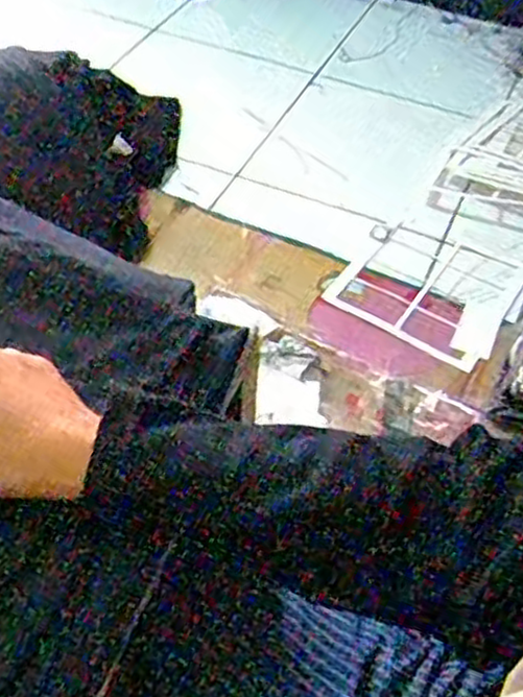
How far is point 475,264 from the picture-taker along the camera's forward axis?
100.9cm

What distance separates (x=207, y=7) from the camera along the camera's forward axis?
1.371 meters

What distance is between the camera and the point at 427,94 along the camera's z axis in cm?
131.4

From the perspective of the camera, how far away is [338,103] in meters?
1.346

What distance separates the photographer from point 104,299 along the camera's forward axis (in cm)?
48.9

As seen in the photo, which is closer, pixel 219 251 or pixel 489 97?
pixel 219 251

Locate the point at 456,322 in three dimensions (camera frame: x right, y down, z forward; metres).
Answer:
(0.237, -0.031, 0.929)

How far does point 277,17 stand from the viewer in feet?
4.491

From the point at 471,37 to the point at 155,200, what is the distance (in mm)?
755

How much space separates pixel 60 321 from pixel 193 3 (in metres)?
1.083

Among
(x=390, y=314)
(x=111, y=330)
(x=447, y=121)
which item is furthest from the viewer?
(x=447, y=121)

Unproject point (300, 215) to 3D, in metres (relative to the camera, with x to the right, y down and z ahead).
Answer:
(0.053, -0.182, 1.049)

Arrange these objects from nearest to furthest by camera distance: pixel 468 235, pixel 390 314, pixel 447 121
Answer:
pixel 390 314, pixel 468 235, pixel 447 121

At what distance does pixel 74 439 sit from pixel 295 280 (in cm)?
59.6

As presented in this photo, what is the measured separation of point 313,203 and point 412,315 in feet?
0.785

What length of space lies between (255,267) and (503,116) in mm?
577

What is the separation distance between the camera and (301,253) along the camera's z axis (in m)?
1.003

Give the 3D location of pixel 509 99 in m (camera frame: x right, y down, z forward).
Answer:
(0.420, -0.421, 1.292)

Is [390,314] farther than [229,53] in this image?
No

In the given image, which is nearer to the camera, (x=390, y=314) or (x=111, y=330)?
(x=111, y=330)

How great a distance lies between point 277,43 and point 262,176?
15.46 inches

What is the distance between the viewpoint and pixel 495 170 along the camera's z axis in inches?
42.43

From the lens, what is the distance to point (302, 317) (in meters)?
0.910
